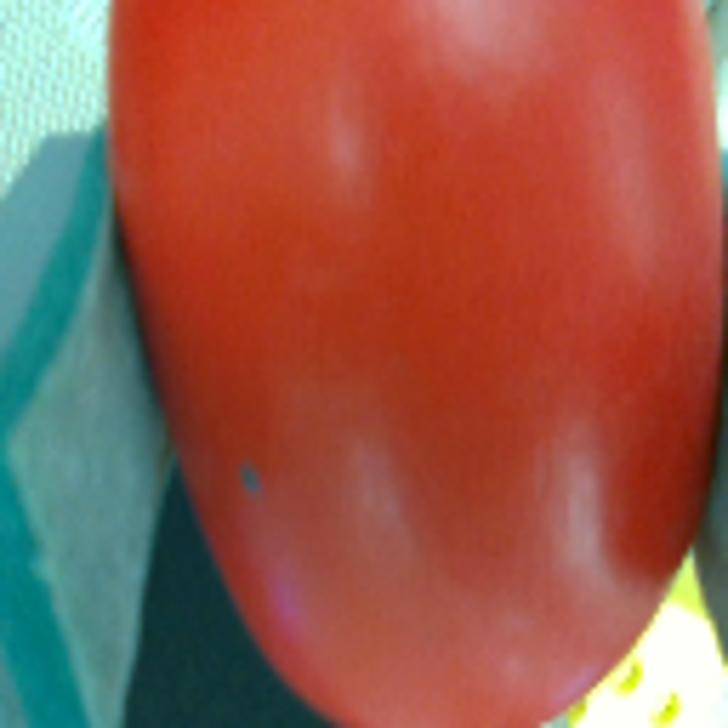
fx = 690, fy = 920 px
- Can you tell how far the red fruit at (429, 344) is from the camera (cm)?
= 5
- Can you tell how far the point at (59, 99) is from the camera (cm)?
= 16
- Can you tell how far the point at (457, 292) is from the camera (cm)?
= 5
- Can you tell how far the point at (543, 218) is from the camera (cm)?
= 5
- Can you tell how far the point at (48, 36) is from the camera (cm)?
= 16
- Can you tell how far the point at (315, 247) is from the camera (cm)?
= 5
